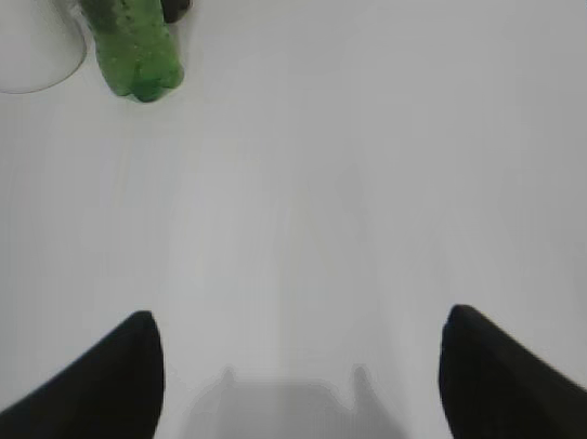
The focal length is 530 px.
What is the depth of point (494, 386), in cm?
9.4
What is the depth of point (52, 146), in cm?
37.5
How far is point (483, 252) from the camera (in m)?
0.317
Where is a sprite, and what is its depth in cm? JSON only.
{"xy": [132, 49], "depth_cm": 36.7}
